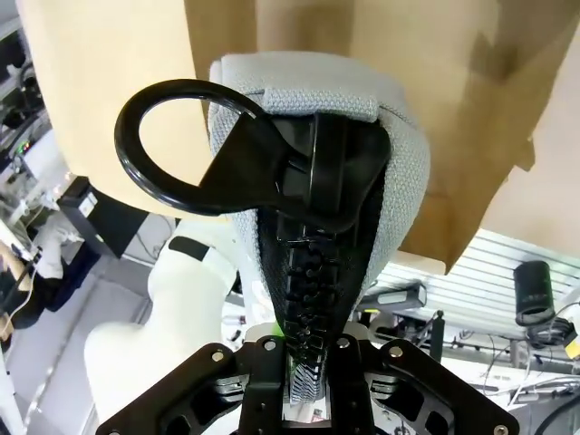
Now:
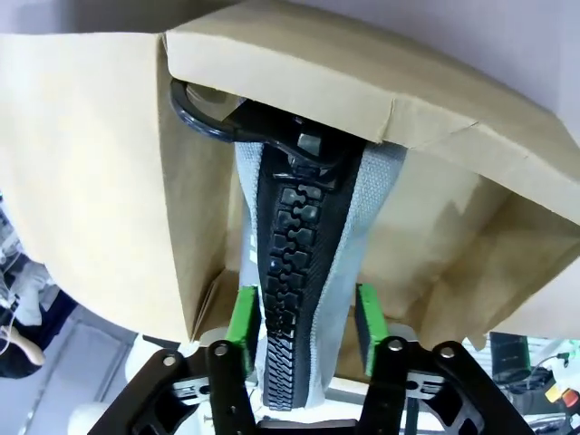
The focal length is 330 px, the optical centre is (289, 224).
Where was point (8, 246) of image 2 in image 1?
[31, 199]
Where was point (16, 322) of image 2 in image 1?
[38, 274]
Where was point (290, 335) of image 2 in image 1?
moved
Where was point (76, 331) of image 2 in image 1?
[98, 286]
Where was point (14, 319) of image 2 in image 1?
[36, 271]
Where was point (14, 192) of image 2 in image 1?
[56, 69]
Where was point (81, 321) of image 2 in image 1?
[103, 276]
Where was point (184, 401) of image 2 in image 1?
on the gripper
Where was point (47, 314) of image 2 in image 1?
[69, 268]
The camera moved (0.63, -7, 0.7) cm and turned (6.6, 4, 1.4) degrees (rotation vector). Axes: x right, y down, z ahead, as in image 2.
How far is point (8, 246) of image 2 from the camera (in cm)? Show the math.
In image 1: (31, 199)
Lens distortion: too large to triangulate
Estimated depth ≈ 141.3 cm
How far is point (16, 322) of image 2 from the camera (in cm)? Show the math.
In image 1: (38, 274)
Lens distortion: too large to triangulate
Estimated depth ≈ 162.3 cm
